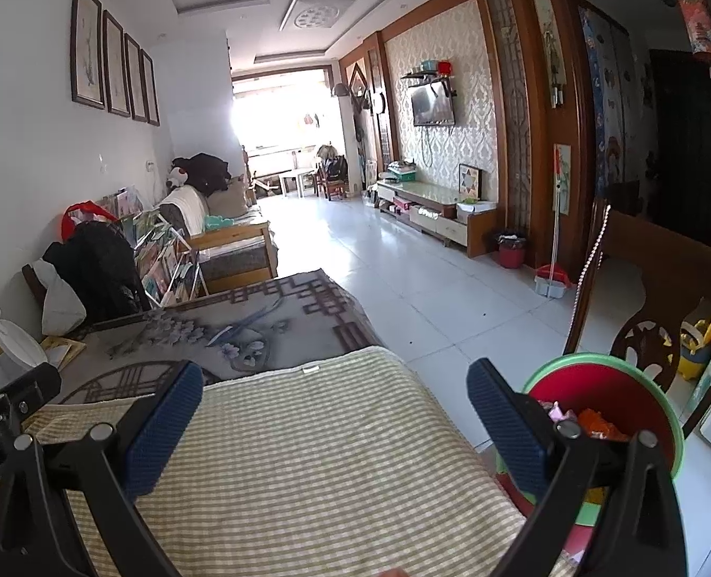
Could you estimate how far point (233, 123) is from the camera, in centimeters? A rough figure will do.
318 cm.
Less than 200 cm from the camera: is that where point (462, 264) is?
No.
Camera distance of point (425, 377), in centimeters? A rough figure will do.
146 cm.
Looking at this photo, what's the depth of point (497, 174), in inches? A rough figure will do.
96 in.
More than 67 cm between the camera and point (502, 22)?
Yes.
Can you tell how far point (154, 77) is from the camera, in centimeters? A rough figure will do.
235 cm.
